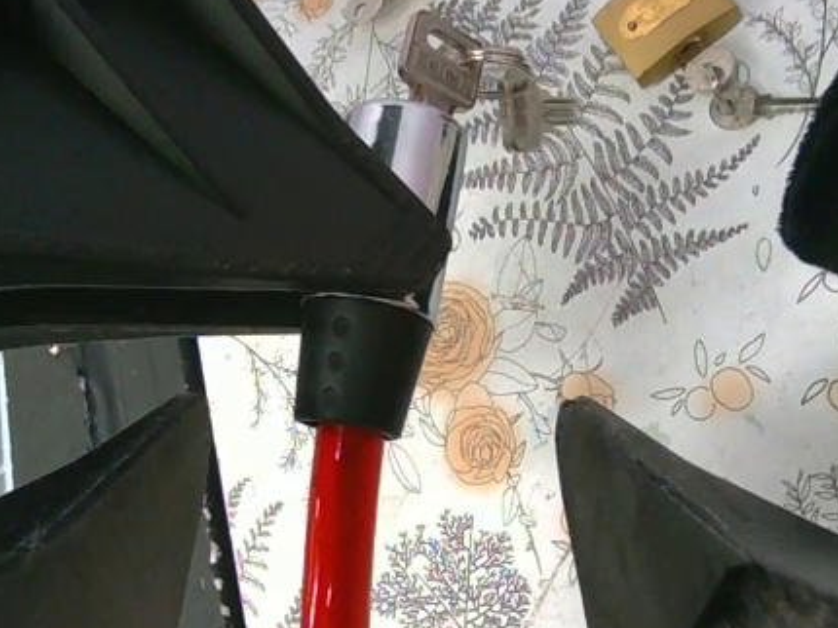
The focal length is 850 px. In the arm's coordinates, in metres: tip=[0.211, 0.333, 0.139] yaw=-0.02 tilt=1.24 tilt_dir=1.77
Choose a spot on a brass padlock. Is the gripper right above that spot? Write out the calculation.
Brass padlock: at (661, 20)
Where the gripper would land: (381, 415)
Error right in the picture ≈ 0.030 m
Error up in the picture ≈ 0.143 m
Picture right, in the arm's axes = (cos(yaw), sin(yaw)) = (cos(-0.02), sin(-0.02)) = (1.000, -0.020)
Picture up, in the arm's axes = (-sin(yaw), cos(yaw)) = (0.020, 1.000)
Move = error right × picture right + error up × picture up = 0.030 × (1.000, -0.020) + 0.143 × (0.020, 1.000) = (0.033, 0.142) m
Goal = tip + move = (0.211, 0.333) + (0.033, 0.142) = (0.244, 0.475) m
Distance to move = √(0.033² + 0.142²) = 0.146 m
Lined up (within 0.02 m)? 0.146 ≥ 0.02, so no
